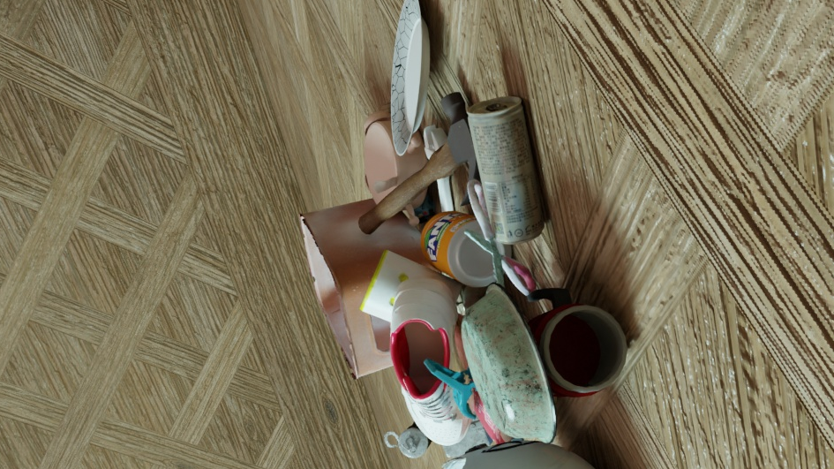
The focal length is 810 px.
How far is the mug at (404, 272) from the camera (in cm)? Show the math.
Edges: (380, 258), (447, 287)
Real size: about 9.2 cm
Size in the image = sqrt((447 - 380)^2 + (287 - 258)^2) = 73 px
Distance = focal length * real size / size in the image = 810 * 9.2 / 73 = 102.1 cm
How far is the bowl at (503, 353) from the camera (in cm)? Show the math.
Edges: (493, 283), (545, 443)
Real size: about 15.5 cm
Size in the image = sqrt((545 - 493)^2 + (443 - 283)^2) = 168 px
Distance = focal length * real size / size in the image = 810 * 15.5 / 168 = 74.7 cm
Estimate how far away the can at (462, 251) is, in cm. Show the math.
Edges: (466, 213), (466, 286)
Real size: about 8.9 cm
Size in the image = 286 - 213 = 73 px
Distance = focal length * real size / size in the image = 810 * 8.9 / 73 = 98.8 cm
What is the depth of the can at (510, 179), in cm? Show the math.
Edges: (492, 98), (523, 241)
Real size: about 14.2 cm
Size in the image = sqrt((523 - 492)^2 + (241 - 98)^2) = 146 px
Distance = focal length * real size / size in the image = 810 * 14.2 / 146 = 78.8 cm
